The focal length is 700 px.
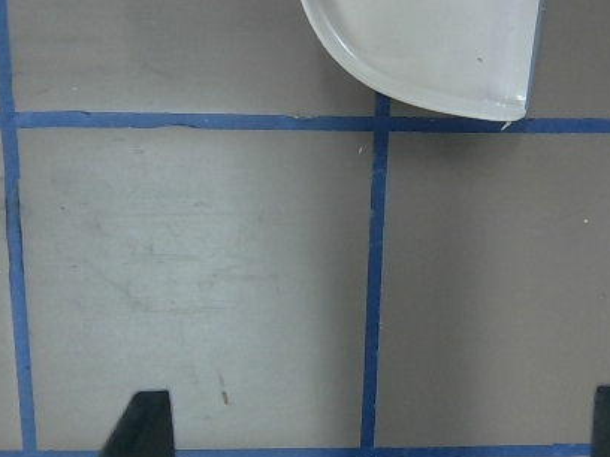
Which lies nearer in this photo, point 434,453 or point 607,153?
point 607,153

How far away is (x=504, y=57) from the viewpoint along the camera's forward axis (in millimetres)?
445

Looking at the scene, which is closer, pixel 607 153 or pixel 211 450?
pixel 607 153

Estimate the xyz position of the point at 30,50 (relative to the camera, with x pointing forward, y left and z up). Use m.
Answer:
(0.444, 0.172, 0.112)

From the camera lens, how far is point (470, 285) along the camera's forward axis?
482 mm

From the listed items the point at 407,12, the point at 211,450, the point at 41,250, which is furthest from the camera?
the point at 211,450

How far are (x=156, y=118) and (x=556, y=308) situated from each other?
303 mm

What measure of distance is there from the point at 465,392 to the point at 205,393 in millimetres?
186

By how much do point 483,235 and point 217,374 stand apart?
209 millimetres

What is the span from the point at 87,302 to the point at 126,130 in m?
0.121

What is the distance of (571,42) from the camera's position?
17.58 inches

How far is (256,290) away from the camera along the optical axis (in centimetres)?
48.1

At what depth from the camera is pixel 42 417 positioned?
0.499m

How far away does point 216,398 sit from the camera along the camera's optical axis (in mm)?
498

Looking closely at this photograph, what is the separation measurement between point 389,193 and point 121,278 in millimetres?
189

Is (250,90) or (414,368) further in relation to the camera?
(414,368)

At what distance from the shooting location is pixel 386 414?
0.503 metres

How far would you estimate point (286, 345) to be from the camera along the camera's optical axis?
1.608ft

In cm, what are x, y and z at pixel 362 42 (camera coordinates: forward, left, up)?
(44.0, -3.6, 11.8)

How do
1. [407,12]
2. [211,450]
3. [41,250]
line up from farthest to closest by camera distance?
1. [211,450]
2. [41,250]
3. [407,12]

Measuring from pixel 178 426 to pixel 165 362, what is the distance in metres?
0.050

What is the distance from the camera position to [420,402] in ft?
1.645

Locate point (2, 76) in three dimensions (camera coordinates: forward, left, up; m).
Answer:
(0.447, 0.191, 0.096)
